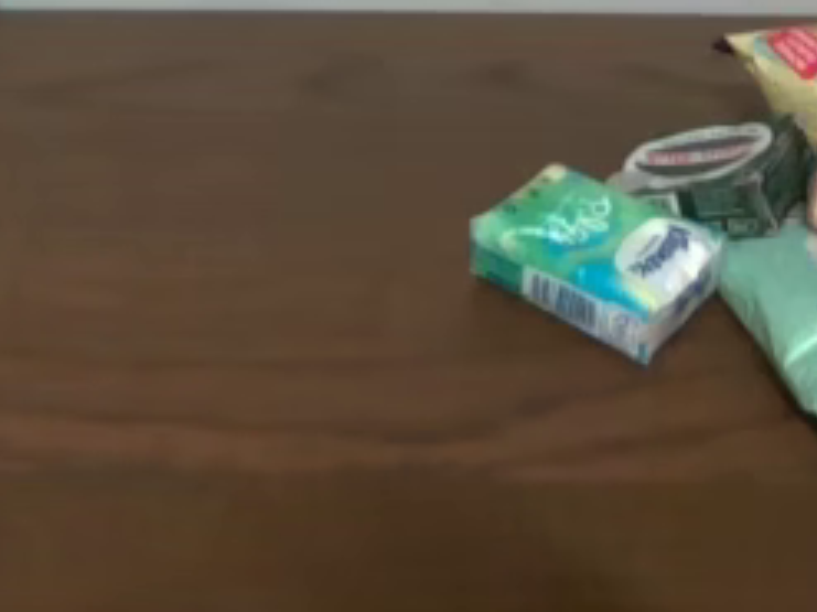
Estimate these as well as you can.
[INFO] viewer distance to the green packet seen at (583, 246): 37cm
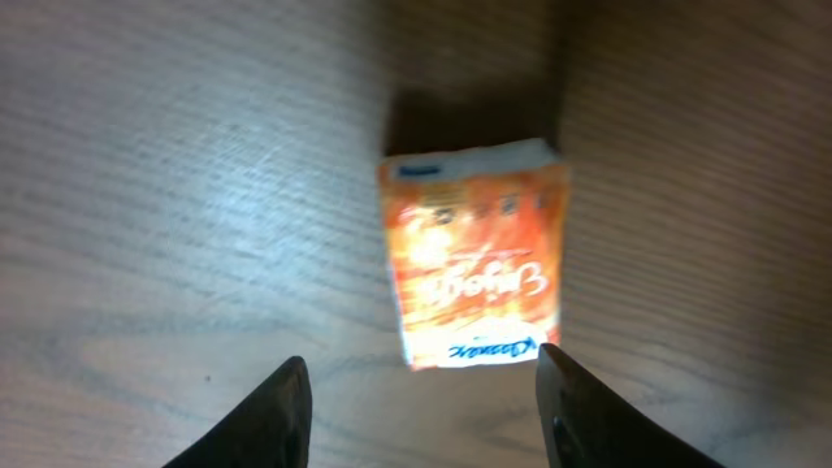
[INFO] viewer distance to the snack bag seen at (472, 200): 13cm
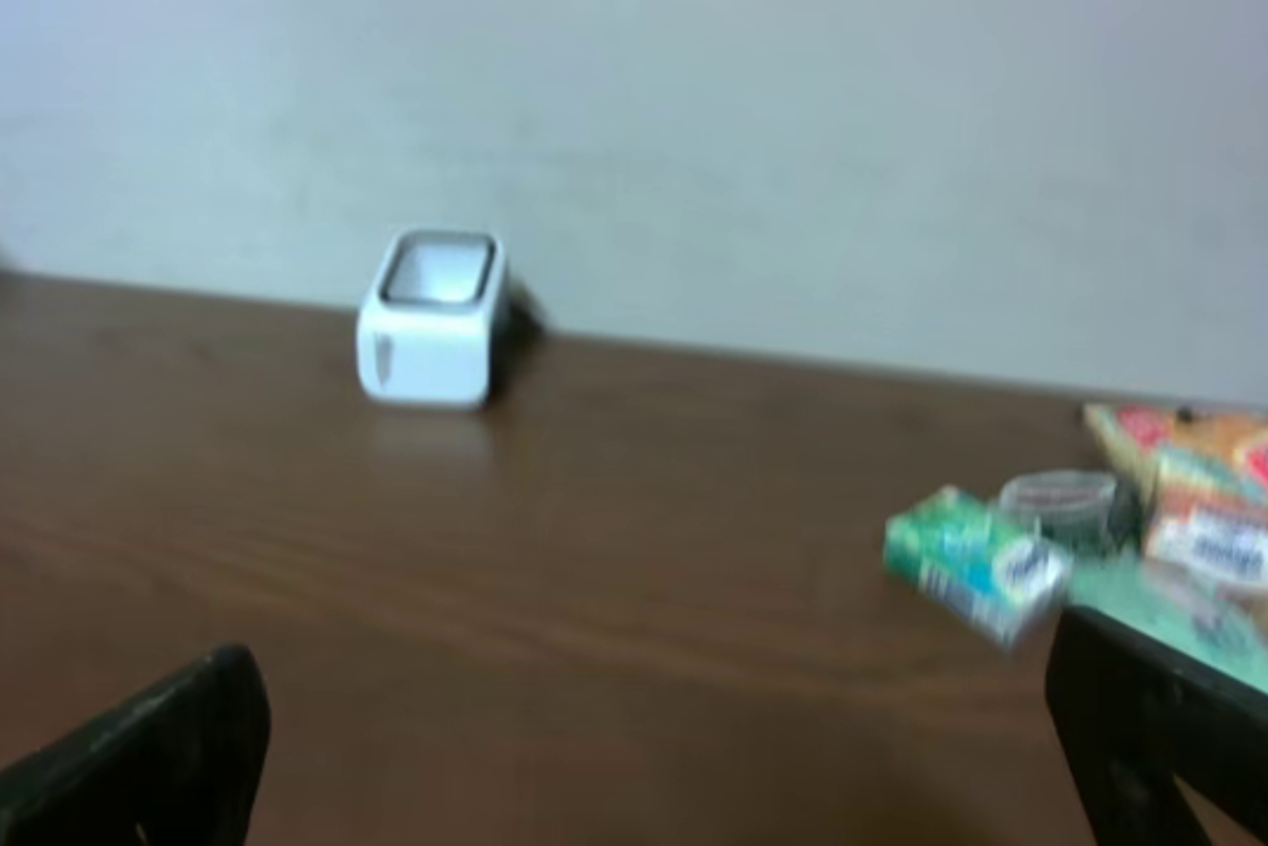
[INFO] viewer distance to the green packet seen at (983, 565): 36cm
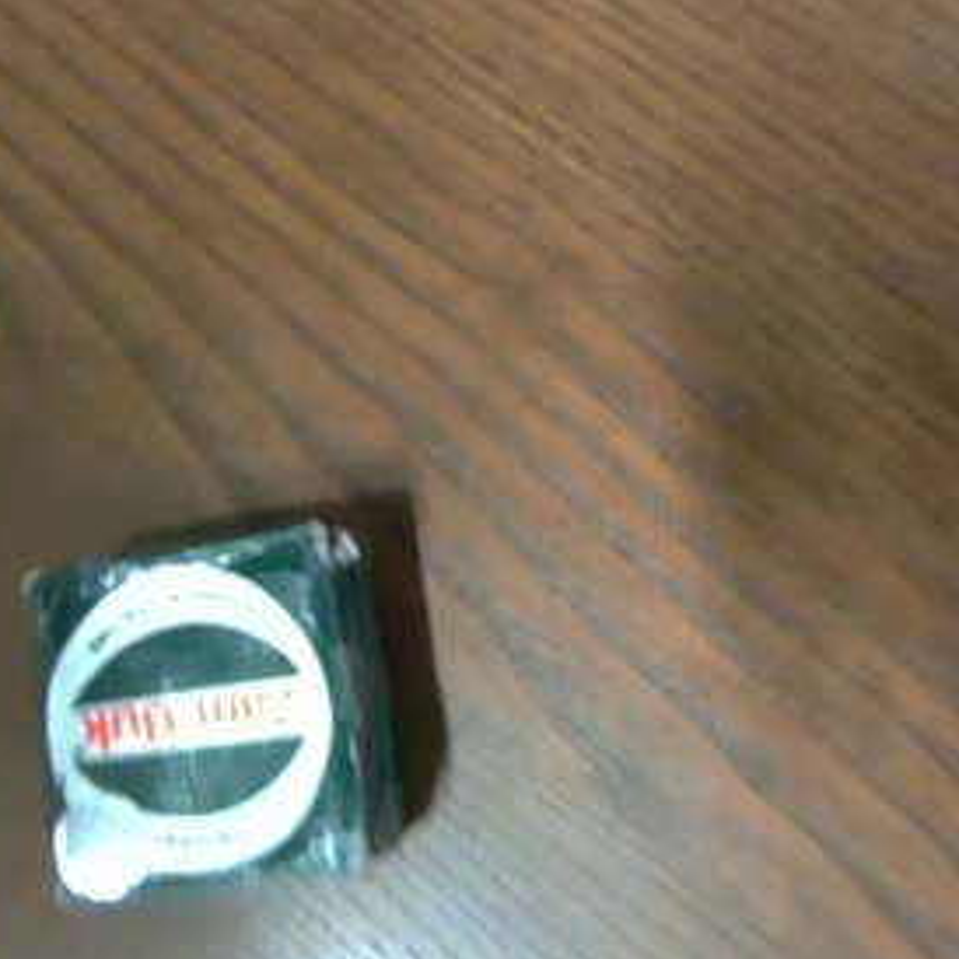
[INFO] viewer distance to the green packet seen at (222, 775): 20cm
